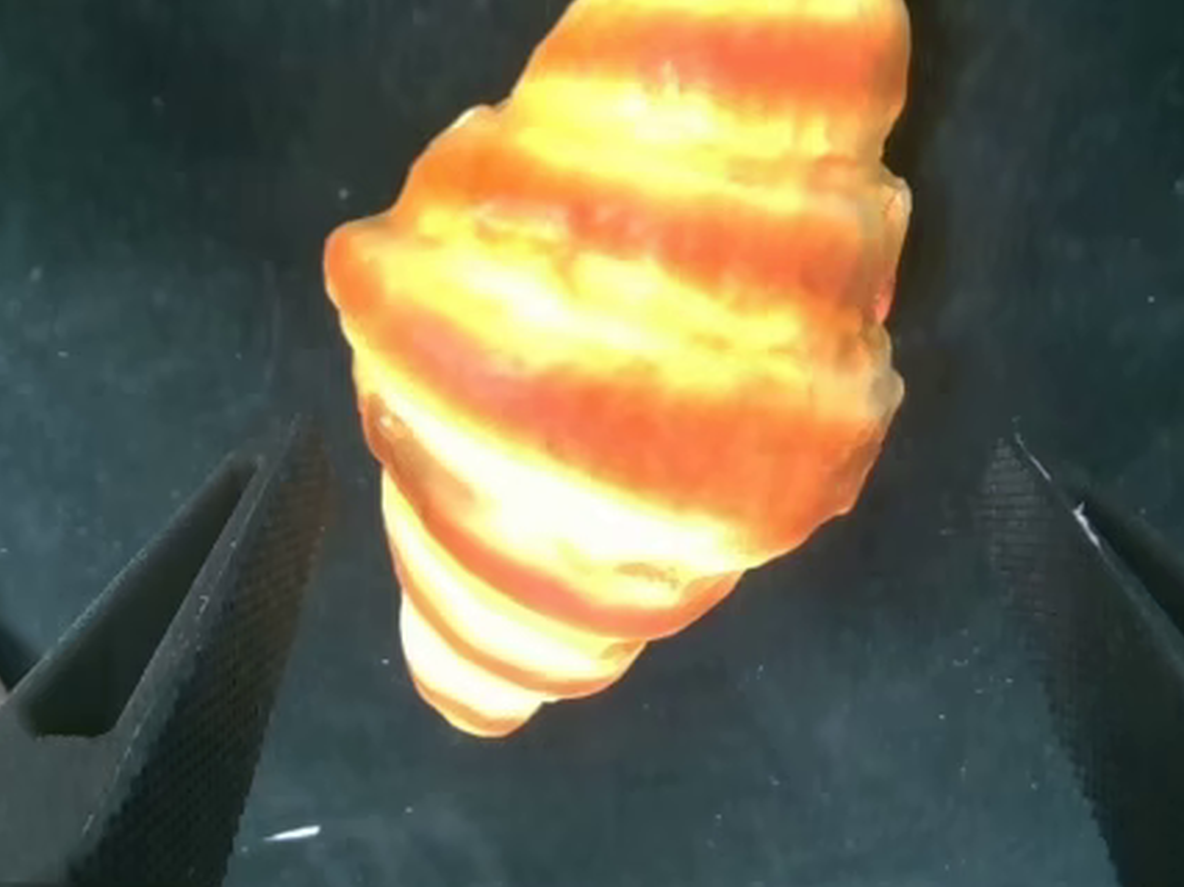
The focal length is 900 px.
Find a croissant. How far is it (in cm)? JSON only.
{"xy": [633, 325], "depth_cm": 10.6}
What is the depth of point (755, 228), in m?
0.105
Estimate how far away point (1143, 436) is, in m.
0.149
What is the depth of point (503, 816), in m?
0.224
